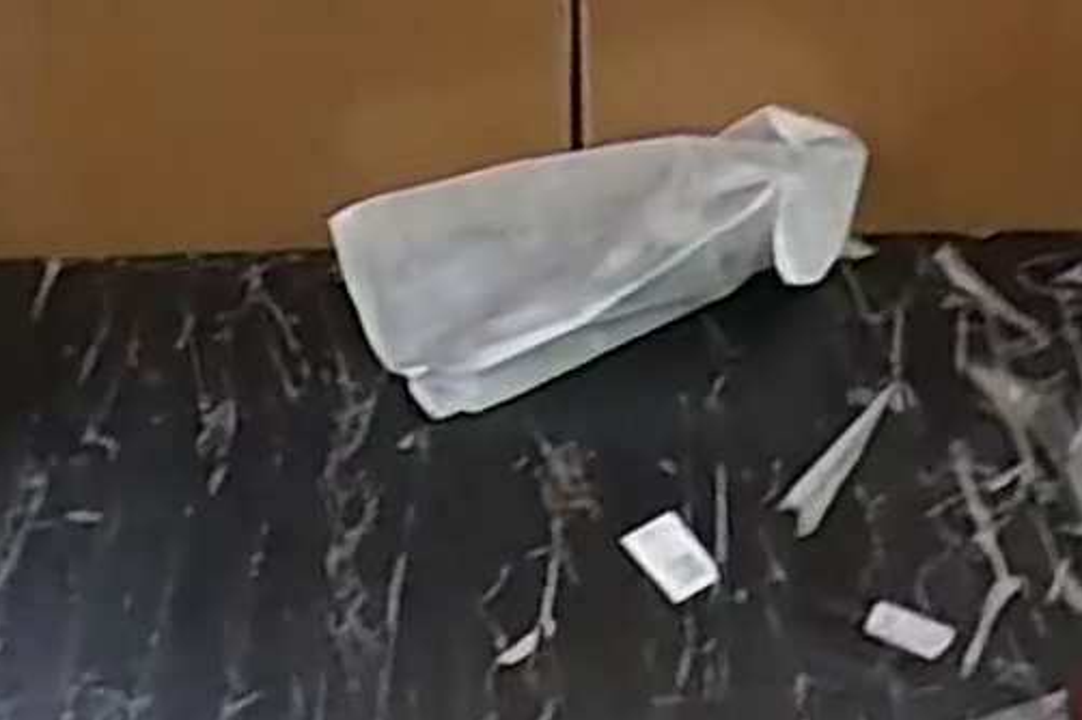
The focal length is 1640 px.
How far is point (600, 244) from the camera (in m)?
0.885
